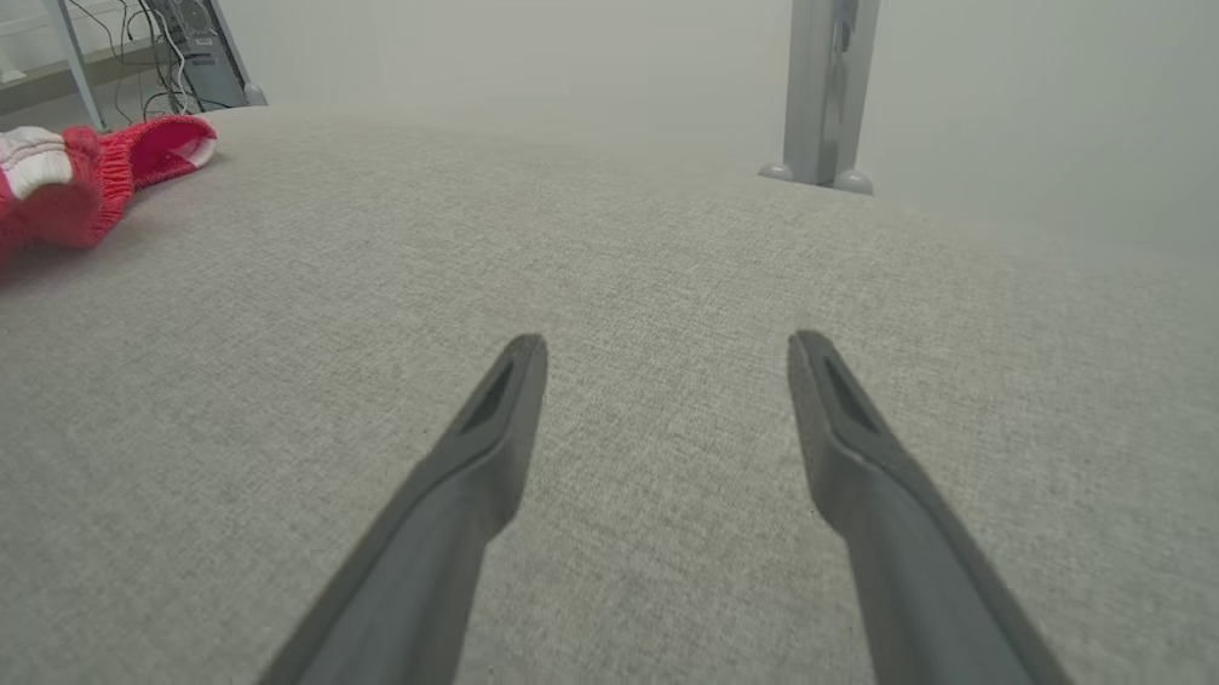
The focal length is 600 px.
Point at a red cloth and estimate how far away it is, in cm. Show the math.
Location: (32, 184)
Endpoints: (19, 128), (63, 245)
Apparent size = sqrt((63 - 19)**2 + (245 - 128)**2) = 125 px
Real size ~ 4.8 cm
Distance = focal length * real size / apparent size = 600 * 4.8 / 125 = 23.0 cm
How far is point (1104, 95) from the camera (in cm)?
44.9
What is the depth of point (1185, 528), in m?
0.12
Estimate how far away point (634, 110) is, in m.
0.67
